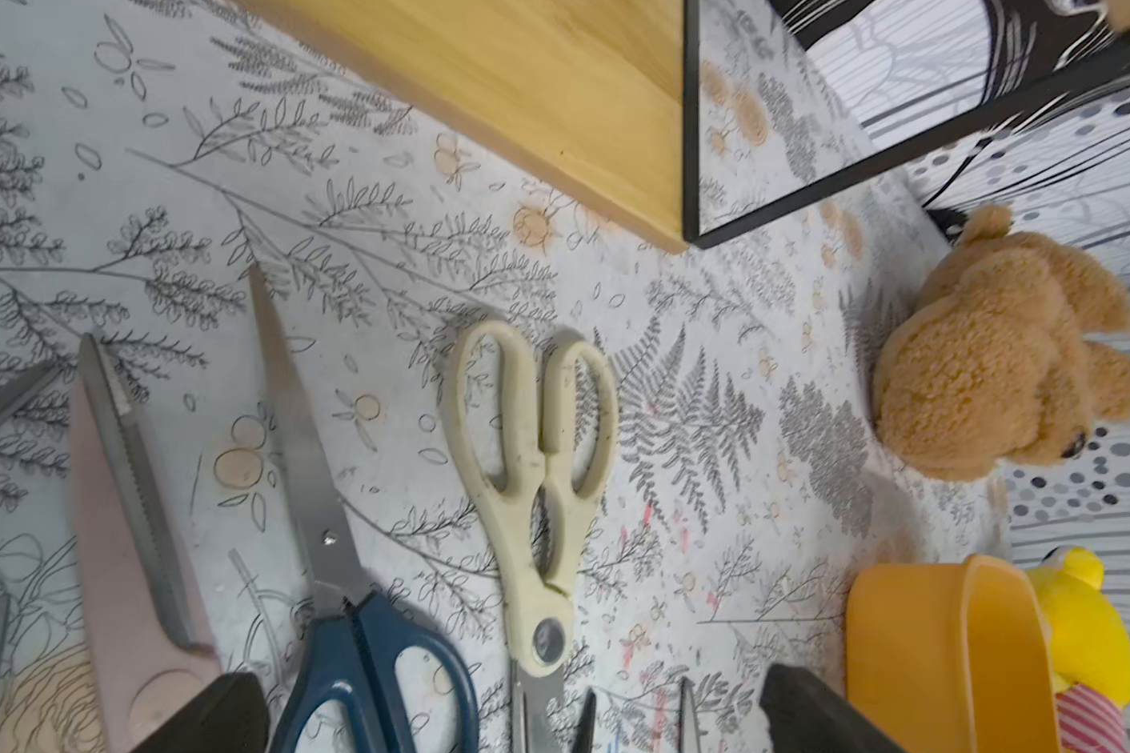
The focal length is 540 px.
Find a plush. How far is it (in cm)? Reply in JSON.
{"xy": [992, 378], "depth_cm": 34.1}
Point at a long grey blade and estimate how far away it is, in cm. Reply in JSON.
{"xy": [112, 408], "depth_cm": 13.5}
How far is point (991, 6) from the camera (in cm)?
39.8
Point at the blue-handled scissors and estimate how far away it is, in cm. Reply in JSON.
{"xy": [358, 634], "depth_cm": 16.0}
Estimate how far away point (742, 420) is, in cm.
30.7
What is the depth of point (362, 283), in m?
0.18
